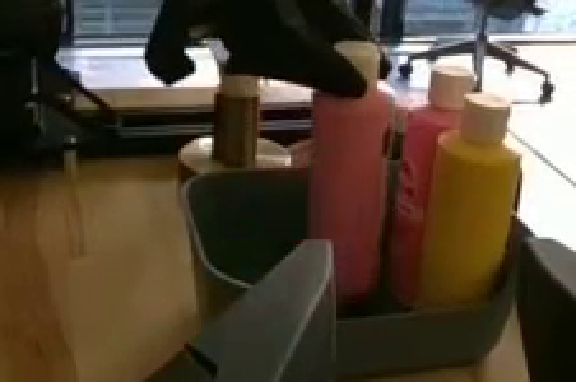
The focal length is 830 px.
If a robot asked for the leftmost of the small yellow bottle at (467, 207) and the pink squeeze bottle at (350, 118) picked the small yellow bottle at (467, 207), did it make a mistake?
yes

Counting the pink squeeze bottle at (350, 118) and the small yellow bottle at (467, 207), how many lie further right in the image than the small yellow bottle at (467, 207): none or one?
none

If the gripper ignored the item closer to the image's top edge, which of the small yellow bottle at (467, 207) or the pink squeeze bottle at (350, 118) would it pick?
the small yellow bottle

